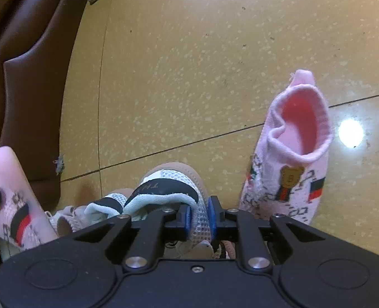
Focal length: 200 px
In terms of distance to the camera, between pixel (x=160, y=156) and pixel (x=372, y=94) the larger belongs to pixel (x=160, y=156).
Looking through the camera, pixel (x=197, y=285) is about 49 millimetres away.
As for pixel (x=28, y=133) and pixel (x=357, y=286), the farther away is pixel (x=28, y=133).
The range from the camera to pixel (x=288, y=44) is 177 millimetres.
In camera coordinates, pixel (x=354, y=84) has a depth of 143 millimetres.
